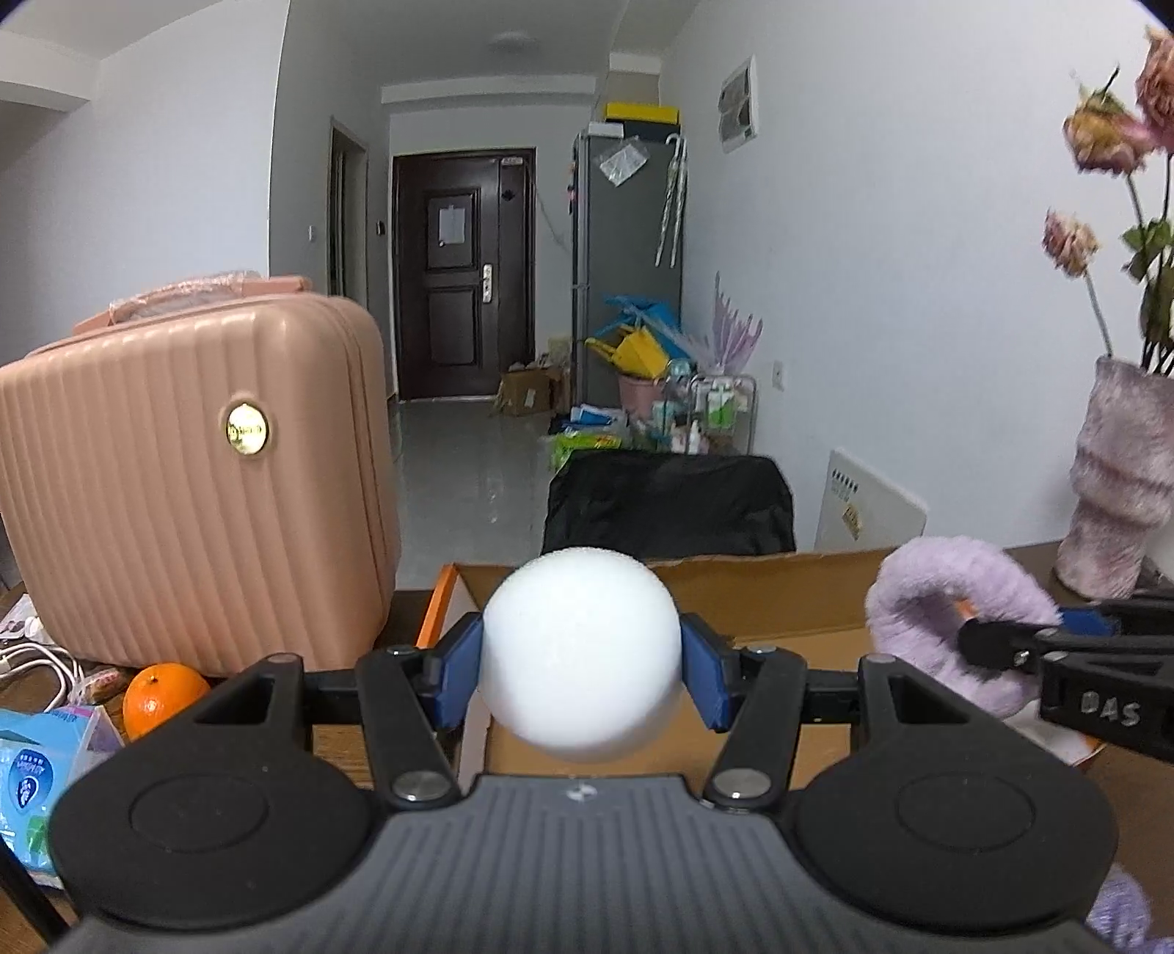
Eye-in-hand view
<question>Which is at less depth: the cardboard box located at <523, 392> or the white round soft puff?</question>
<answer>the white round soft puff</answer>
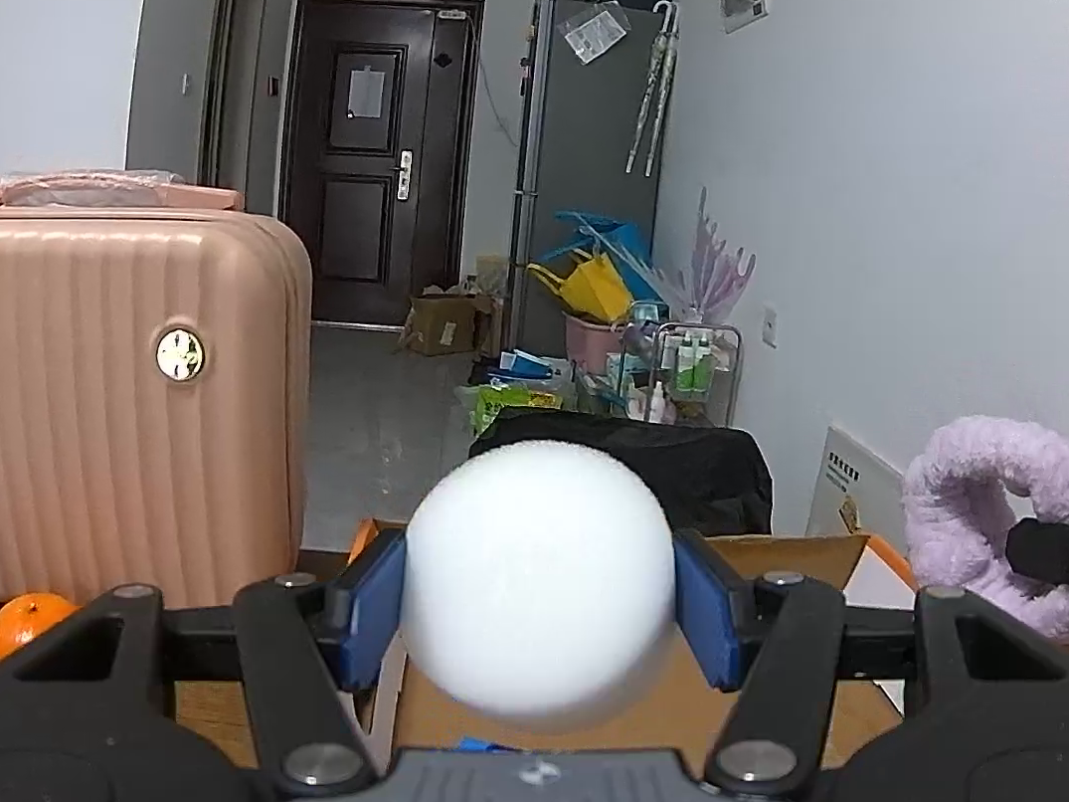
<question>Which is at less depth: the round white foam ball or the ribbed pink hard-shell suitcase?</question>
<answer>the round white foam ball</answer>
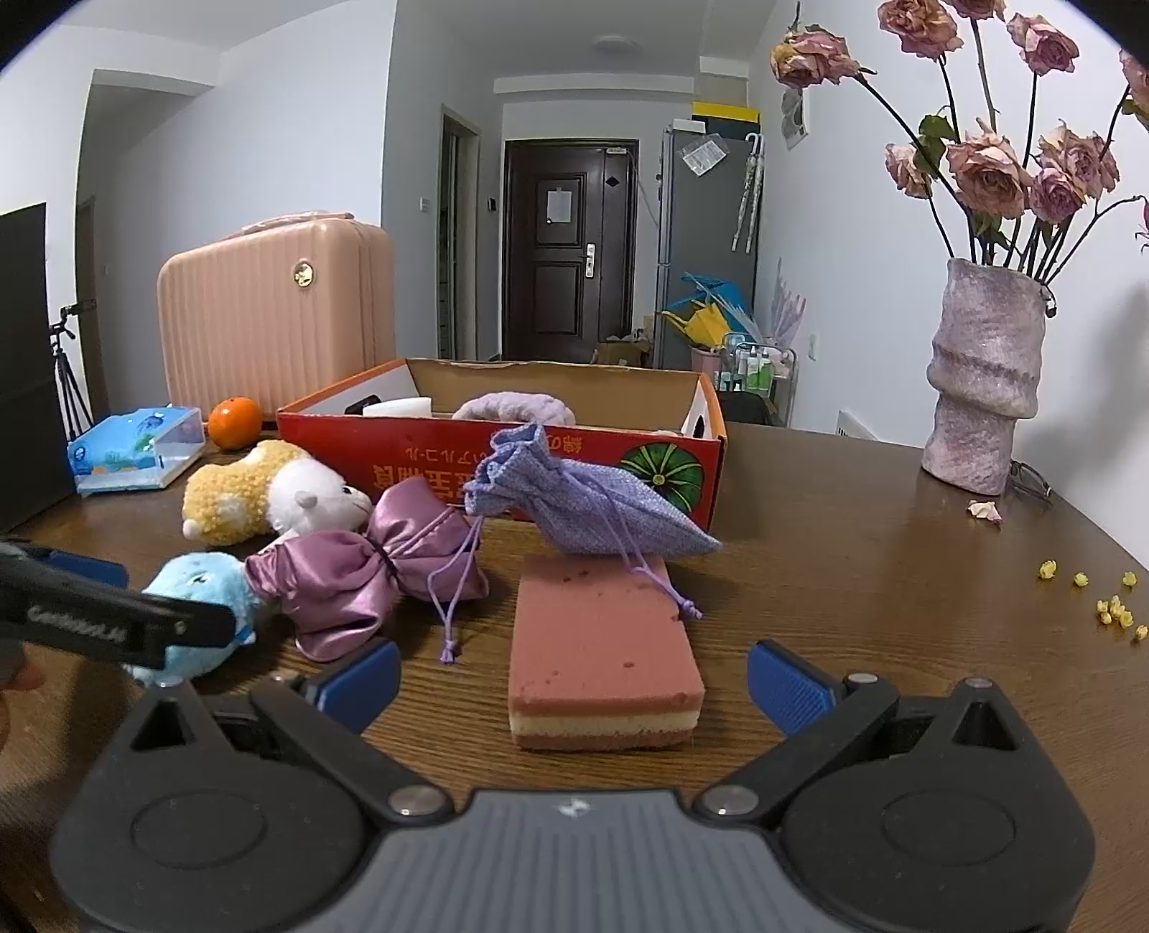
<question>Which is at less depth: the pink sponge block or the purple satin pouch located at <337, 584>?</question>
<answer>the pink sponge block</answer>
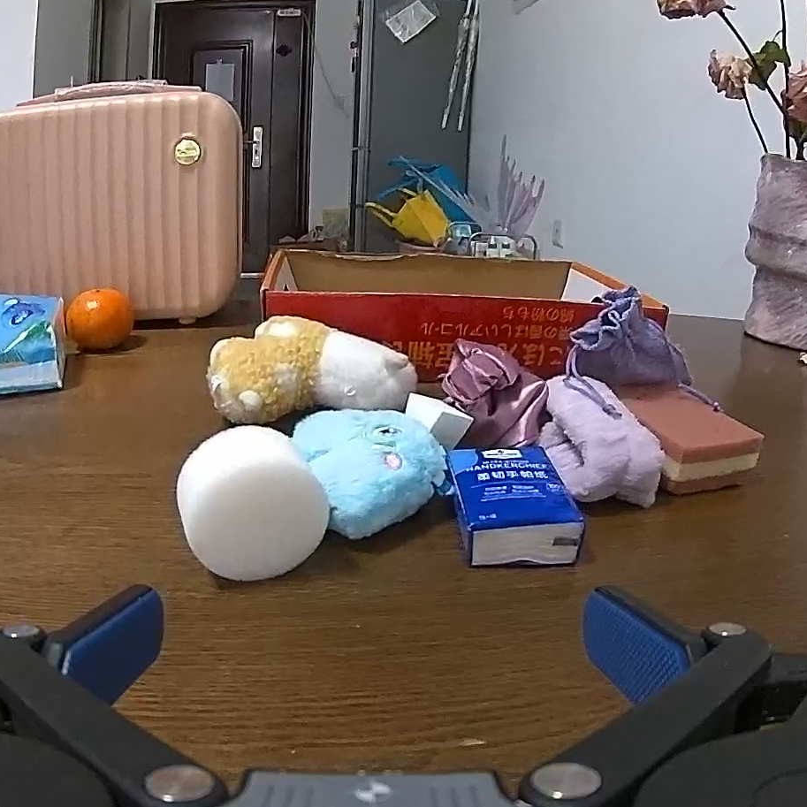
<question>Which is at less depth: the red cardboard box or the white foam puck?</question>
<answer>the white foam puck</answer>
